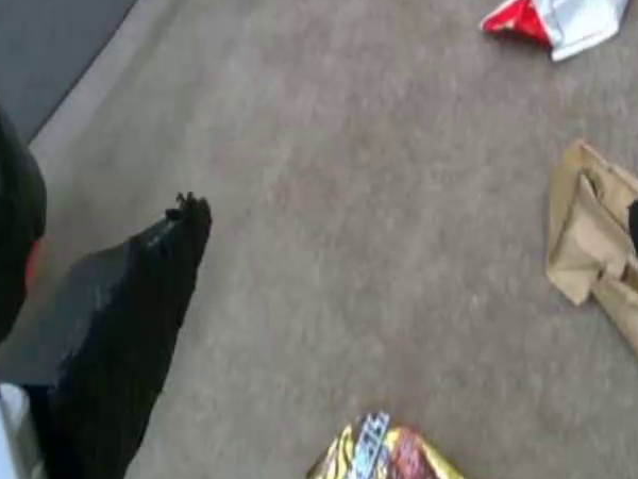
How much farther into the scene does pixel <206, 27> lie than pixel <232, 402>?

about 299 millimeters

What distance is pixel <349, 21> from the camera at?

about 651 millimeters

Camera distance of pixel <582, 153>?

about 403 millimeters

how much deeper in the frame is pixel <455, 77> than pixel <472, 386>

about 145 millimeters

